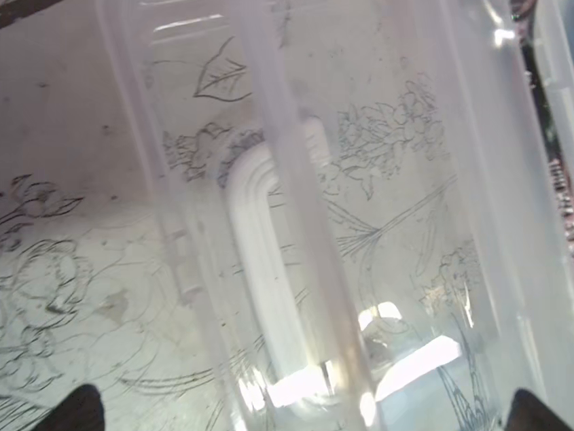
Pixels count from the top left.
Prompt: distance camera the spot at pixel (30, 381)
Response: 19.2 cm

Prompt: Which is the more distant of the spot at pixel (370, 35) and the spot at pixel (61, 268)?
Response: The spot at pixel (370, 35)

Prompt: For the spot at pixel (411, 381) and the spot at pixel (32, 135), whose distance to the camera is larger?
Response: The spot at pixel (411, 381)

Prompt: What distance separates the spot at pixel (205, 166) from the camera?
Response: 20.8 cm

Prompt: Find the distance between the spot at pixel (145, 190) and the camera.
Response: 20.1 cm

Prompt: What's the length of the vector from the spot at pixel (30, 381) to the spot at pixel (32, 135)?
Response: 9.0 cm

